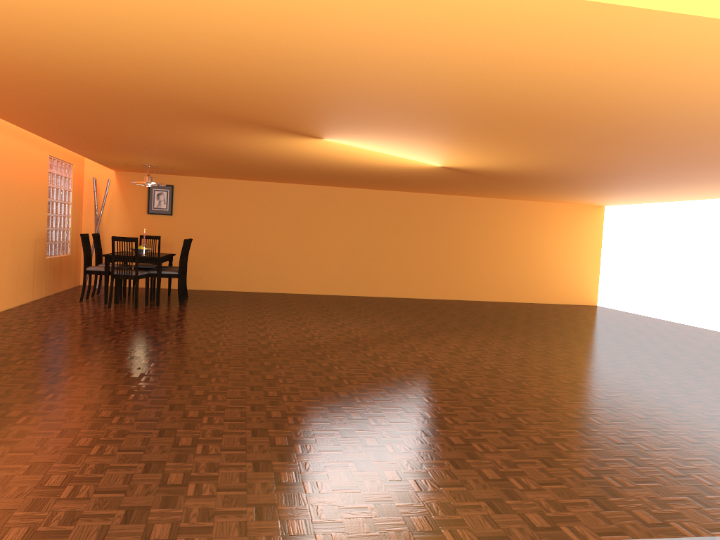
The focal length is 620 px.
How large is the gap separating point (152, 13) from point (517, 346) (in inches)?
181

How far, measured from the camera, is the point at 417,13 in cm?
211

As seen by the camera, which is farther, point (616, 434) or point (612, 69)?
point (616, 434)

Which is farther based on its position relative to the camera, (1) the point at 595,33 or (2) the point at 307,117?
(2) the point at 307,117

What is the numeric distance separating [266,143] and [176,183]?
4.44 m

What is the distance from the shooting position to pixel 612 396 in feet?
13.4

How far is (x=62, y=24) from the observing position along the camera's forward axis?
245cm

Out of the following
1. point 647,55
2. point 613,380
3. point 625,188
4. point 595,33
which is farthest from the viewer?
point 625,188

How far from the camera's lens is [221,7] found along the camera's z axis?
216cm

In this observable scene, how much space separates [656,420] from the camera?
355cm

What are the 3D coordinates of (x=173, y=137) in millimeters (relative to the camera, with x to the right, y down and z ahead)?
(-1615, -1147, 5394)

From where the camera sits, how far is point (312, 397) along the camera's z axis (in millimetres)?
3629

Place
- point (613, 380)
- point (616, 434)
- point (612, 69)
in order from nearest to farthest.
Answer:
1. point (612, 69)
2. point (616, 434)
3. point (613, 380)

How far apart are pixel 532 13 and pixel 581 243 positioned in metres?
9.21

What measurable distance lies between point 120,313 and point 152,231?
9.93 ft

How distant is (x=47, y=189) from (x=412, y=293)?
5498 mm

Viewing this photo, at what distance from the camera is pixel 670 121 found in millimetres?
3605

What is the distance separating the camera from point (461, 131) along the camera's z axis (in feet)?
14.1

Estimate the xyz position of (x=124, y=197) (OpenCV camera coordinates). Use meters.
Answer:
(-3.50, -1.07, 9.27)

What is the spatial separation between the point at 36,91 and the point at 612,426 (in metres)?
3.86

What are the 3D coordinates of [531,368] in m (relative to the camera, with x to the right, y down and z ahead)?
(1.34, 0.77, 4.86)

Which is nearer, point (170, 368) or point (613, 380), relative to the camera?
point (170, 368)

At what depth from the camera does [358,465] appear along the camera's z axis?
2.60 metres
